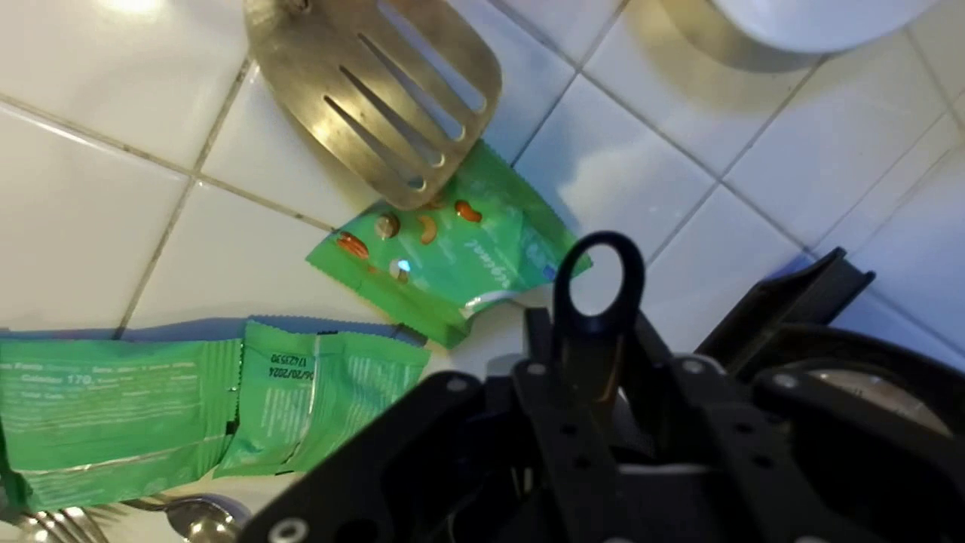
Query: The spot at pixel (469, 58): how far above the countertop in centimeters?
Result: Roughly 3.4 cm.
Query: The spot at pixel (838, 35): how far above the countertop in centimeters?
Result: Roughly 2.4 cm.
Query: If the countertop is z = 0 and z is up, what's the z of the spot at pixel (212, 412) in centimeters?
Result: Roughly 1.7 cm.
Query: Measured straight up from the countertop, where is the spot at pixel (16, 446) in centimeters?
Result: Roughly 2.3 cm.
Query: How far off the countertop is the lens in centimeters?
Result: Roughly 21.3 cm.
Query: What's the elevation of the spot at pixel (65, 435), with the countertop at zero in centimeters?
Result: Roughly 2.3 cm.
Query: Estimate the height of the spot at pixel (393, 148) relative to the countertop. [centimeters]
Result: Roughly 2.4 cm.
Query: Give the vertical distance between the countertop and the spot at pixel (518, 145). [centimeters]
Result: Roughly 0.0 cm.
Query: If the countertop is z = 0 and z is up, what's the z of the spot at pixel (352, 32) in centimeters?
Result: Roughly 1.7 cm.
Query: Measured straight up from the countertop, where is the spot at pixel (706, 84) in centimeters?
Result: Roughly 0.0 cm.
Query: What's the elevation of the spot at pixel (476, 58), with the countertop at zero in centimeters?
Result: Roughly 3.5 cm.
